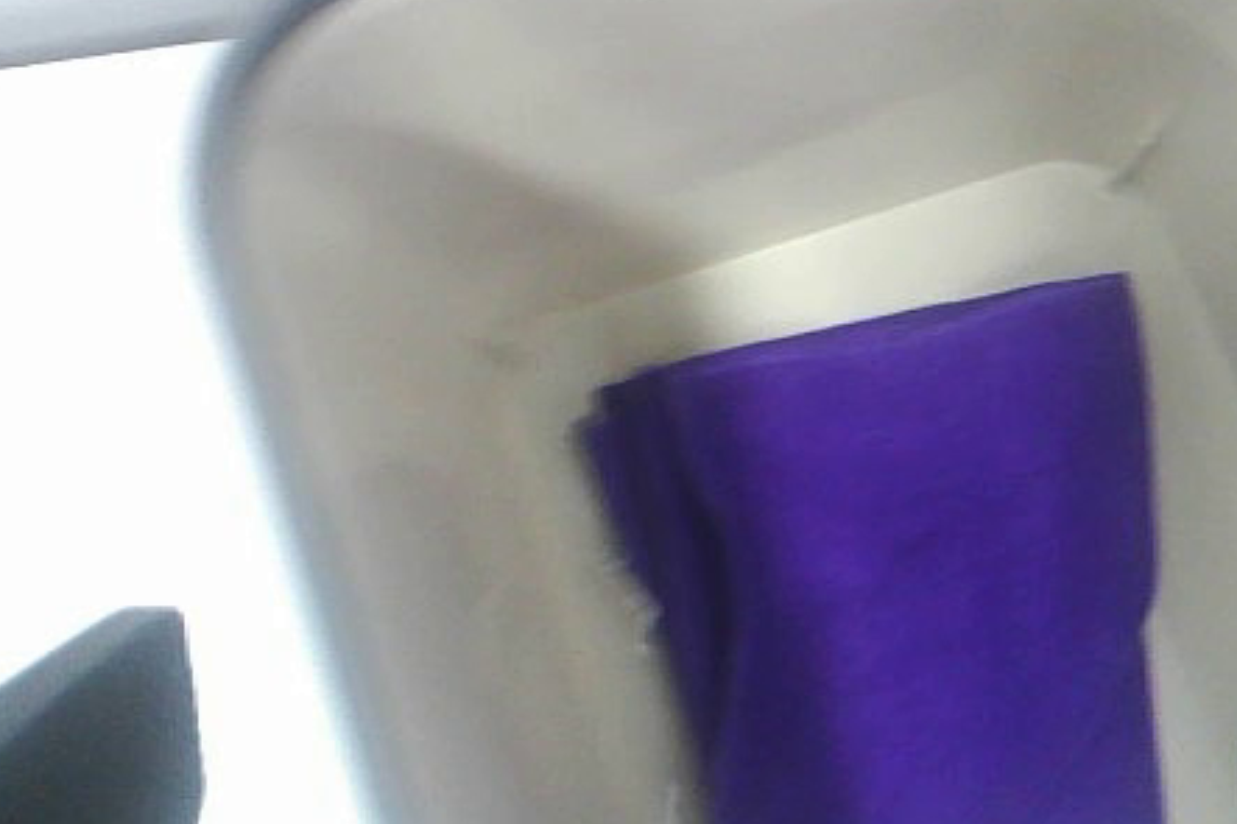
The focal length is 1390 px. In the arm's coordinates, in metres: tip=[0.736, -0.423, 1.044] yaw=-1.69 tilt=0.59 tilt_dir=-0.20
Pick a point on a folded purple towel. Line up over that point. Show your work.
Folded purple towel: pixel (911, 607)
Going straight down, the gripper lands at: (636, 669)
Offset right in the image: about 0.076 m
Offset up in the image: about 0.016 m
Image right, in the arm's axes = (cos(yaw), sin(yaw)) = (cos(-1.69), sin(-1.69)) = (-0.119, -0.993)
Image up, in the arm's axes = (-sin(yaw), cos(yaw)) = (0.993, -0.119)
Move = offset right * image right + offset up * image up = 0.076 * (-0.119, -0.993) + 0.016 * (0.993, -0.119) = (0.007, -0.077) m
Goal = tip + move = (0.736, -0.423) + (0.007, -0.077) = (0.743, -0.500) m
Length of the move = sqrt(0.007^2 + (-0.077)^2) = 0.077 m
Lined up already (within 0.02 m)? 0.077 >= 0.02, so no
